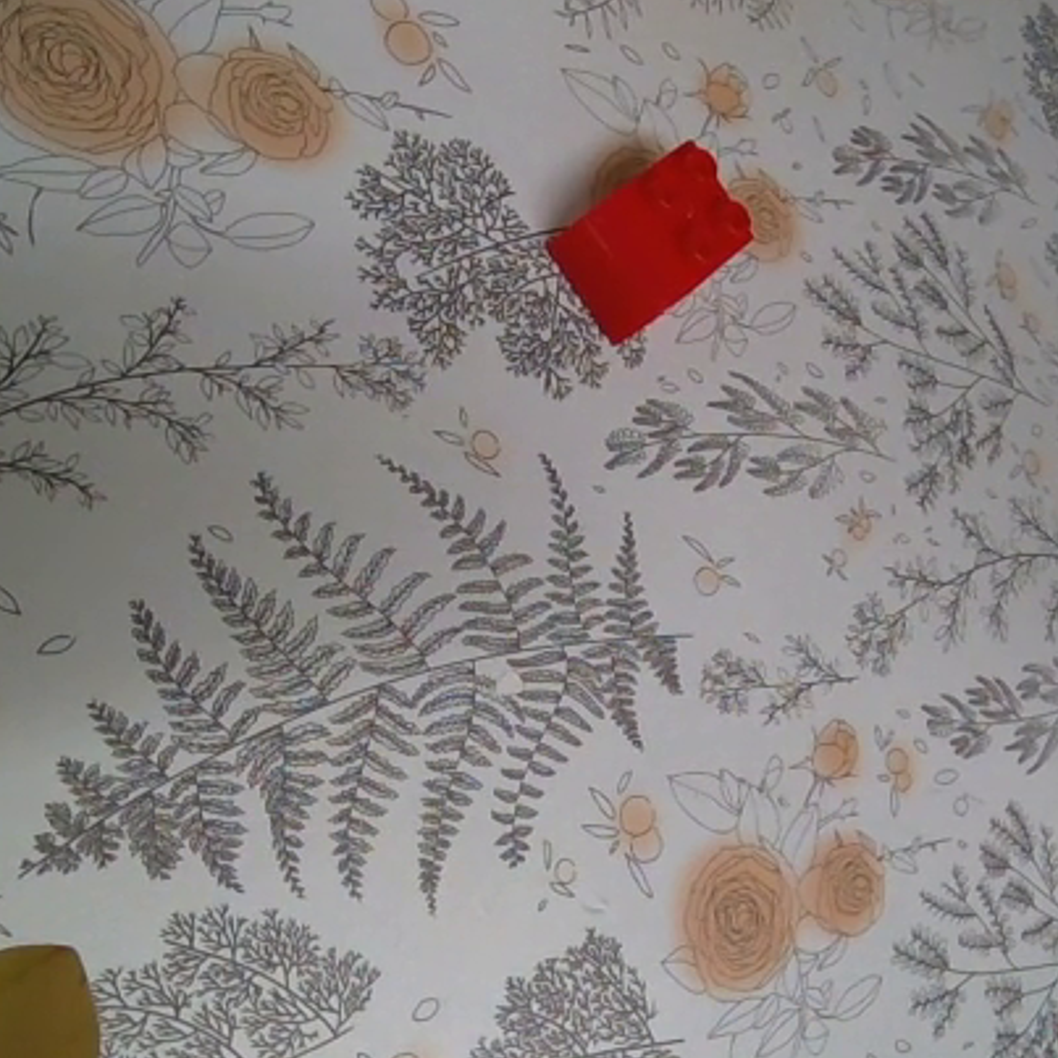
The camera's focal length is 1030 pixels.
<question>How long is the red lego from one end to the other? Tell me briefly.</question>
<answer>It measures roughly 4.9 cm.</answer>
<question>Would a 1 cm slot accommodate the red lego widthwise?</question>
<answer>No</answer>
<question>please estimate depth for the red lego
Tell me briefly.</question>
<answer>Maybe 26.2 cm.</answer>
